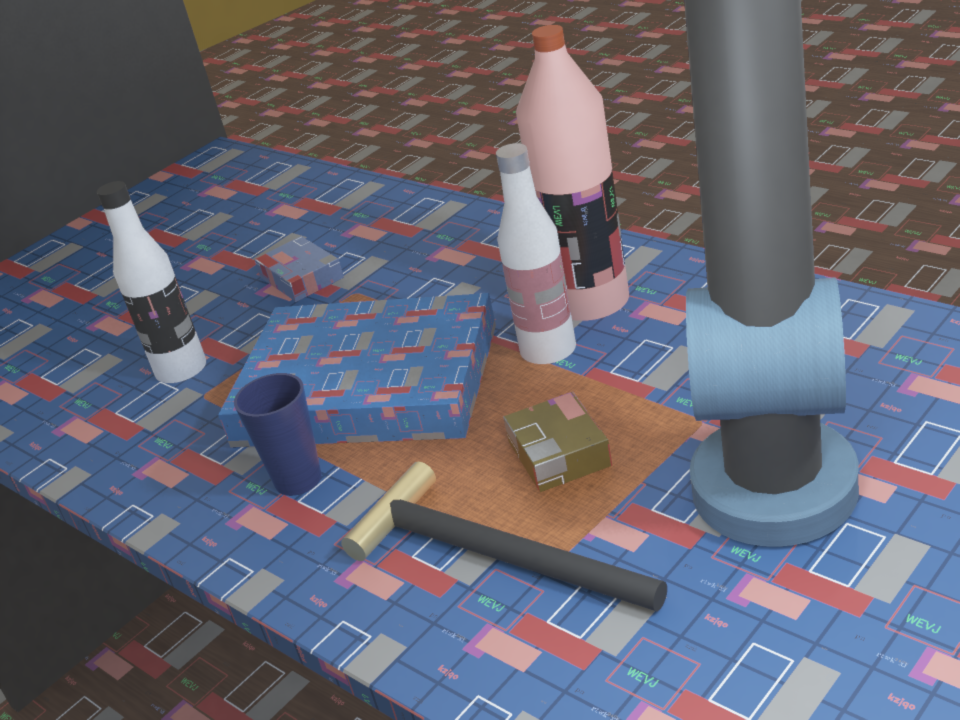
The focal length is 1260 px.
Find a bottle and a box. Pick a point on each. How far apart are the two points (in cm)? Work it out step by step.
Bottle: pixel (574, 175), depth ≈ 126.5 cm
Box: pixel (376, 366), depth ≈ 128.4 cm
Difference in the image plane ≈ 27.8 cm
Depth difference = 128.4 − 126.5 = 1.9 cm
Straight-line distance = √(difference in the image plane² + depth difference²) = √(27.8² + 1.9²) = 27.9 cm
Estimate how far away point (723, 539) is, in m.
1.055
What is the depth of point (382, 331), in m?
1.337
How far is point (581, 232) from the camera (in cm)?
130.2
